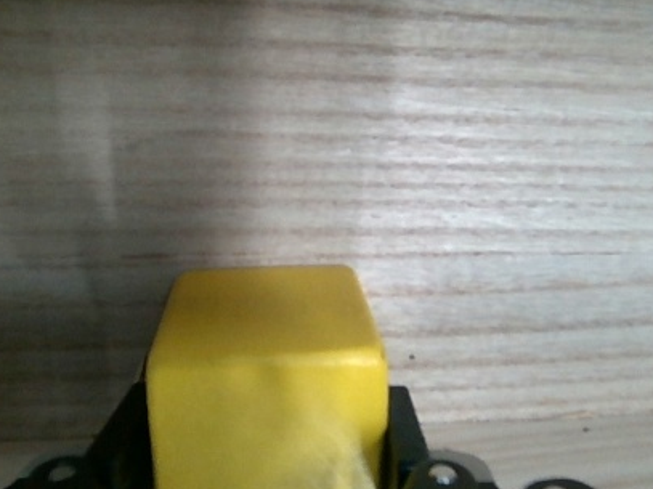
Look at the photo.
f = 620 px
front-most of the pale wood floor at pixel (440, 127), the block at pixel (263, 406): the block
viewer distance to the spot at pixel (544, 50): 6.3 in
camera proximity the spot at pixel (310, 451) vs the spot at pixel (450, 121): the spot at pixel (310, 451)
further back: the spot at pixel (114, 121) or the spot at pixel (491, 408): the spot at pixel (491, 408)
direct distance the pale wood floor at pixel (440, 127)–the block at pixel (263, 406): 3.3 in
